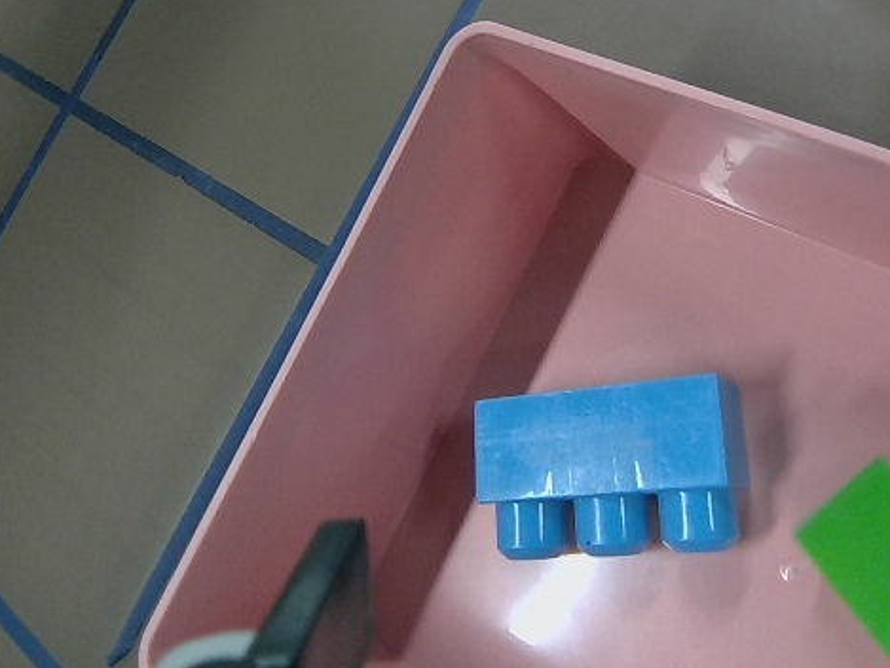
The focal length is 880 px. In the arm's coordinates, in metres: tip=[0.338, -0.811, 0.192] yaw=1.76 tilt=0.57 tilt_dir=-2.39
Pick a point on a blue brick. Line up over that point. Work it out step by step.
Blue brick: pixel (587, 454)
Going straight down, the gripper lands at: (768, 541)
Gap right in the picture ≈ -0.056 m
Gap up in the picture ≈ 0.030 m
Picture right, in the arm's axes = (cos(yaw), sin(yaw)) = (cos(1.76), sin(1.76)) = (-0.188, 0.982)
Picture up, in the arm's axes = (-sin(yaw), cos(yaw)) = (-0.982, -0.188)
Move = gap right × picture right + gap up × picture up = -0.056 × (-0.188, 0.982) + 0.030 × (-0.982, -0.188) = (-0.019, -0.061) m
New position = tip + move = (0.338, -0.811) + (-0.019, -0.061) = (0.319, -0.872) m
Distance to move = √((-0.019)² + (-0.061)²) = 0.064 m
Lined up before the move (within 0.02 m)? 0.064 ≥ 0.02, so no
